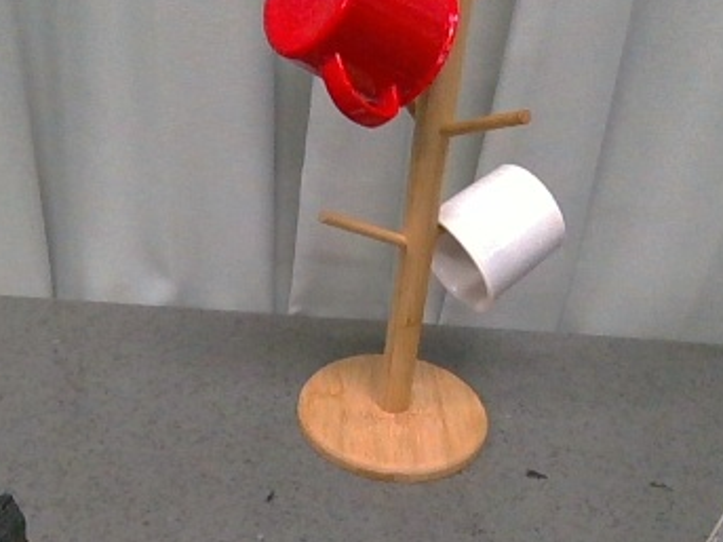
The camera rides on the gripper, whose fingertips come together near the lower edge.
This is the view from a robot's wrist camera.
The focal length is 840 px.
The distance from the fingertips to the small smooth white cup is 0.425 metres.
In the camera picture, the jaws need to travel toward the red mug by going up.
